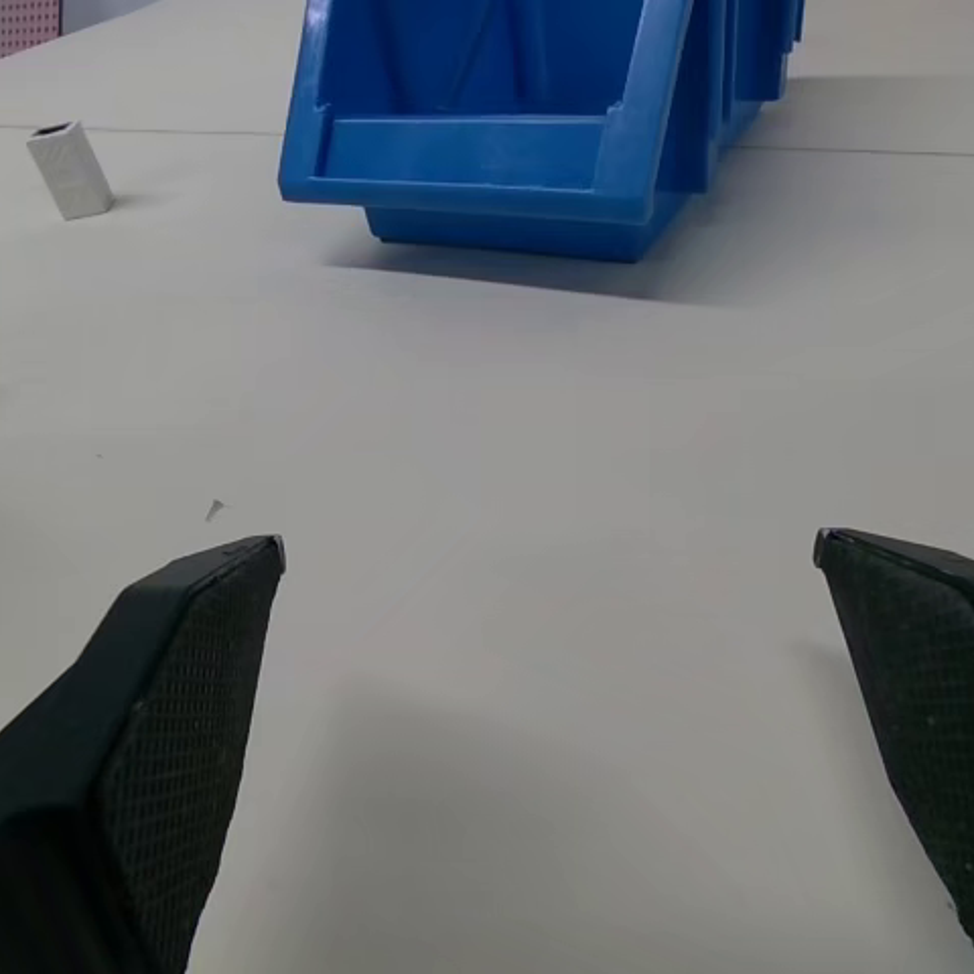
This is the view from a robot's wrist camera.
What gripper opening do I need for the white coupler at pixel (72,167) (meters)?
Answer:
0.023 meters.
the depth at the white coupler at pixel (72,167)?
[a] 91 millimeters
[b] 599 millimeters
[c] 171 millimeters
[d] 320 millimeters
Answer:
[d] 320 millimeters
